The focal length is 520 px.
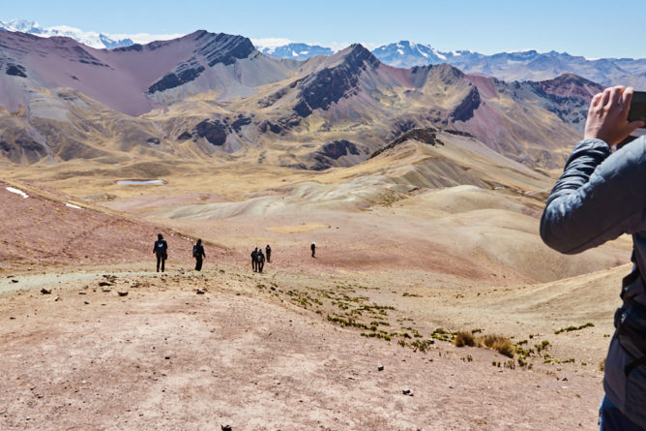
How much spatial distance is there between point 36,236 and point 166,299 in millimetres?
20476

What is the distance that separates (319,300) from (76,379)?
1487 cm

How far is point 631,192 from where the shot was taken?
9.95ft

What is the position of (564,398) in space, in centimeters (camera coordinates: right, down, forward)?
(567, 429, 1258)

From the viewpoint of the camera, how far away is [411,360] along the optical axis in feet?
47.4

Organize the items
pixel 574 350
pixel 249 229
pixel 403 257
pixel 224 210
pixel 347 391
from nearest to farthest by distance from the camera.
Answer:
pixel 347 391, pixel 574 350, pixel 403 257, pixel 249 229, pixel 224 210

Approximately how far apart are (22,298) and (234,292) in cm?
736

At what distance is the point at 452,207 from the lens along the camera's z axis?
80466mm

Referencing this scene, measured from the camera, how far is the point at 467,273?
159 ft

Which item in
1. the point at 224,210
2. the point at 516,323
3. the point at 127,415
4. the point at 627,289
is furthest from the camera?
the point at 224,210

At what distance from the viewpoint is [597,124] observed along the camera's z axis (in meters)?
3.74

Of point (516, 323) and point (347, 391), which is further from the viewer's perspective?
point (516, 323)

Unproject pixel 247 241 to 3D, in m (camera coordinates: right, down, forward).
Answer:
(-7.60, 2.58, 51.64)

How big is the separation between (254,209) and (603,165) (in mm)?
74881

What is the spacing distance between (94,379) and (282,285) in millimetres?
17483

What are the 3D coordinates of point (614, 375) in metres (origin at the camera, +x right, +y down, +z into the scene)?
(1.88, 1.03, 3.45)

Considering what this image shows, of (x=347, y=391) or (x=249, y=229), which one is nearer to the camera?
(x=347, y=391)

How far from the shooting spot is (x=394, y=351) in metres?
15.4

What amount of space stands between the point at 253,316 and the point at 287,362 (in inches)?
173

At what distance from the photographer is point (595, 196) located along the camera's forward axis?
318 cm

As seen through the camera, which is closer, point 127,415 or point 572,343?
point 127,415

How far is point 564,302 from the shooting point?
25094mm

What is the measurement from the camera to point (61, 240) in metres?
34.6
